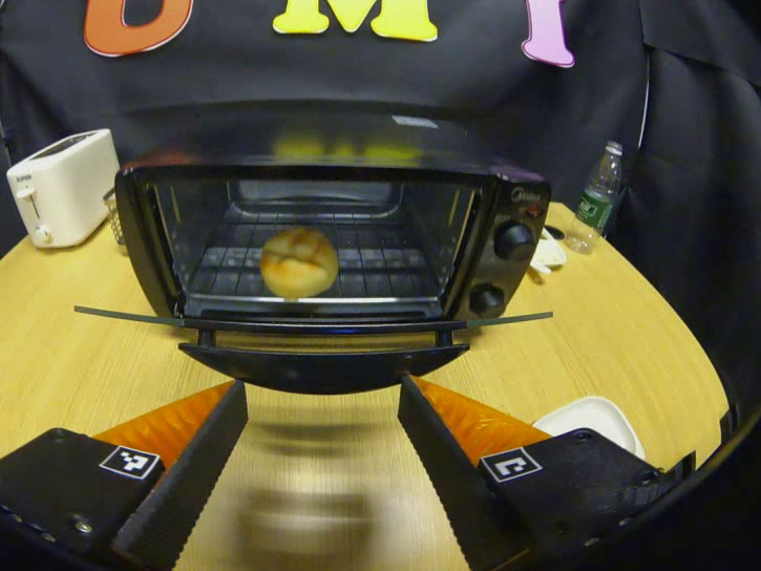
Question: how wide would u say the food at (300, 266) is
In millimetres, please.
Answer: 63 mm

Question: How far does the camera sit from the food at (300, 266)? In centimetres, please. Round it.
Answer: 26 cm

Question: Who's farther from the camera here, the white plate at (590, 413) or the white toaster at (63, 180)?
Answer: the white toaster

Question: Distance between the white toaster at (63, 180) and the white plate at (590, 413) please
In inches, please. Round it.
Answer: 28 in

